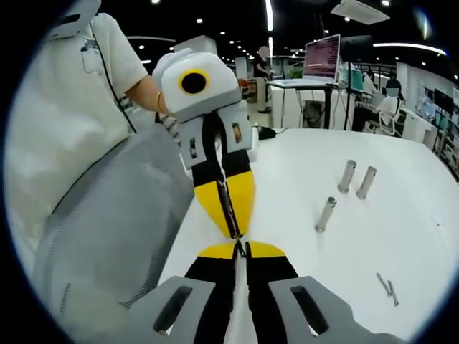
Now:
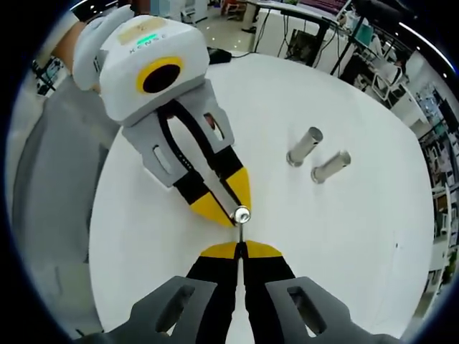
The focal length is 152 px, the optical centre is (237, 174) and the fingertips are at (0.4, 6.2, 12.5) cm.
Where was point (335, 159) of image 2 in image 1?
[367, 174]
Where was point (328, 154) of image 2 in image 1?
[362, 175]
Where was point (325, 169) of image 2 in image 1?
[364, 184]
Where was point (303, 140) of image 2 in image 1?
[345, 173]
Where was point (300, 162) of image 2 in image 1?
[347, 188]
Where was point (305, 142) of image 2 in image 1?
[346, 173]
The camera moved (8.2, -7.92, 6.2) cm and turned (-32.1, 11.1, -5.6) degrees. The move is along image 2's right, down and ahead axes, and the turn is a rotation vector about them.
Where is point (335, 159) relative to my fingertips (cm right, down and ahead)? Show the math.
In image 1: (367, 174)
Lens distortion: too large to triangulate
Depth: about 14.9 cm
Right of the camera: about 11.3 cm
Down from the camera: about -1.8 cm
Offset = (right, down, depth) - fingertips = (11.3, -1.8, 14.9) - (0.4, 6.2, 12.5) = (10.9, -8.0, 2.4) cm
Between the fingers? no
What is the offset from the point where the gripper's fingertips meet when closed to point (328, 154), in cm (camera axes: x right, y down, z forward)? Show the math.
In image 1: (362, 175)
Lens distortion: too large to triangulate
Depth: about 21.4 cm
Right of the camera: about 14.7 cm
Down from the camera: about -3.3 cm
Offset = (right, down, depth) - fingertips = (14.7, -3.3, 21.4) - (0.4, 6.2, 12.5) = (14.3, -9.5, 8.9) cm
Between the fingers? no
